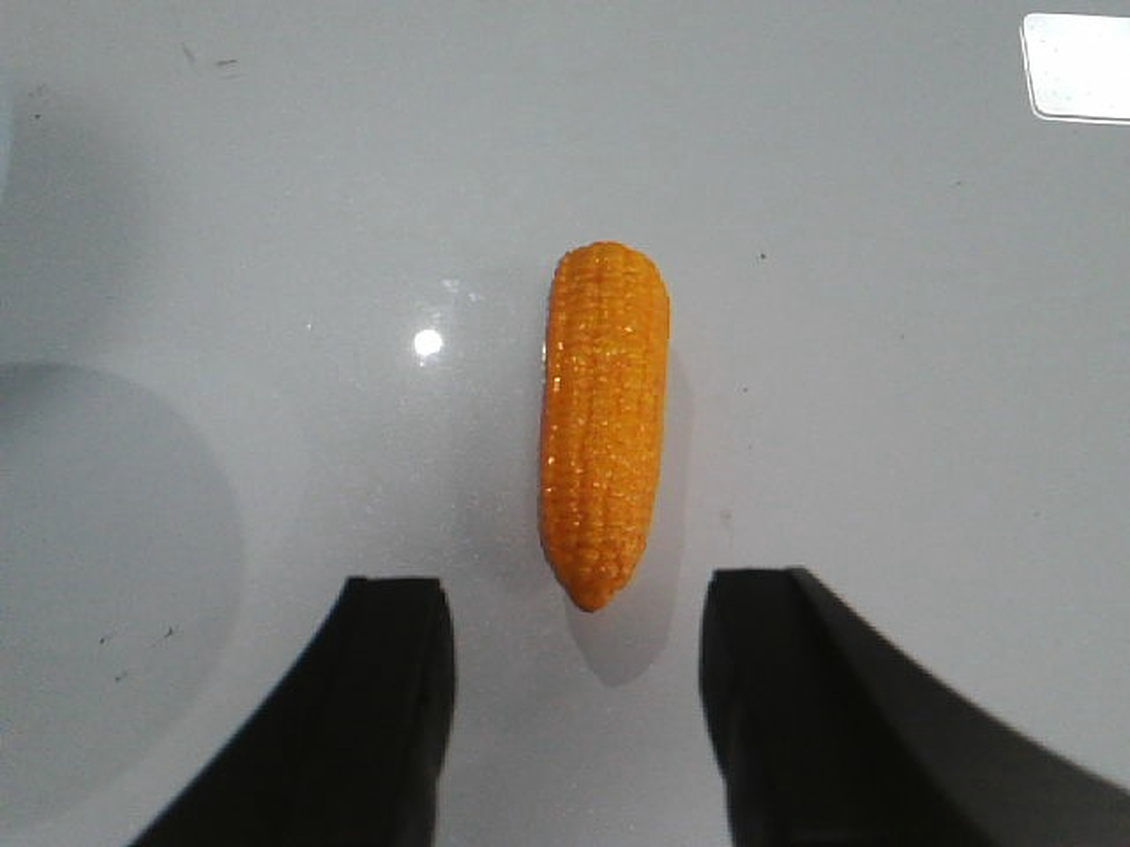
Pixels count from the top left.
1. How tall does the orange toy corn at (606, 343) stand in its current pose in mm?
43 mm
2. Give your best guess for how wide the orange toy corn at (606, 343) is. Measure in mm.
41 mm
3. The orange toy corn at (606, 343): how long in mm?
134 mm
